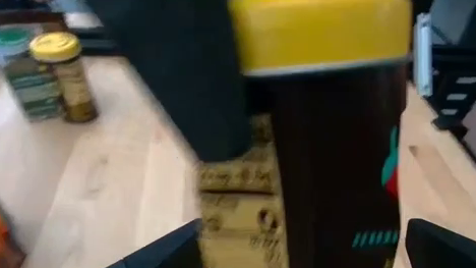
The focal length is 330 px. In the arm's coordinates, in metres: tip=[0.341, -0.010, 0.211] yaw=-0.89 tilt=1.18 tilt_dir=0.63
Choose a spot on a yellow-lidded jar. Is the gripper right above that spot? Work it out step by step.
Yellow-lidded jar: at (55, 46)
Spot straight below the gripper: below the image
Error right in the image ≈ -0.266 m
Error up in the image ≈ 0.321 m
Image right, in the arm's axes = (cos(yaw), sin(yaw)) = (cos(-0.89), sin(-0.89)) = (0.629, -0.777)
Image up, in the arm's axes = (-sin(yaw), cos(yaw)) = (0.777, 0.629)
Move = error right × image right + error up × image up = -0.266 × (0.629, -0.777) + 0.321 × (0.777, 0.629) = (0.082, 0.409) m
New position = tip + move = (0.341, -0.010) + (0.082, 0.409) = (0.423, 0.399) m
Length of the move = √(0.082² + 0.409²) = 0.417 m
Lined up (within 0.02 m)? 0.417 ≥ 0.02, so no
